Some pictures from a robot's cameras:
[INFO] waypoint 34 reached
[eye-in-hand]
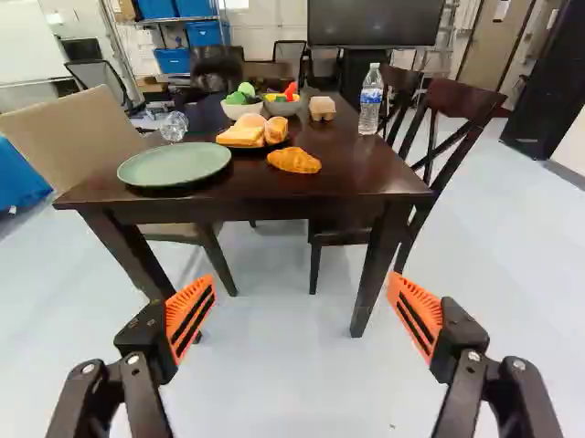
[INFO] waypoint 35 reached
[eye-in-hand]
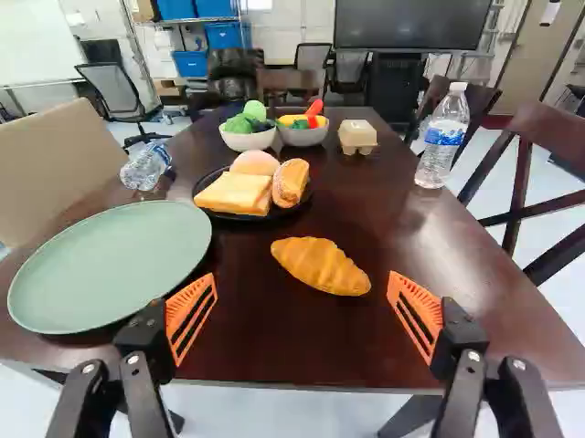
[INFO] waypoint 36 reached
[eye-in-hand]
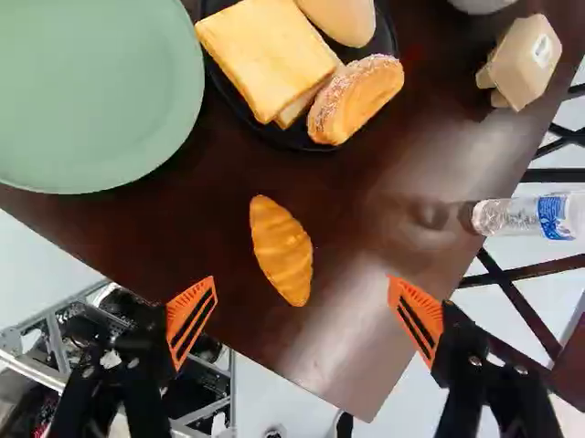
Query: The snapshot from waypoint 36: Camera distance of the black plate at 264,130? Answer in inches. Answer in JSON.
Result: {"answer_in": 10}
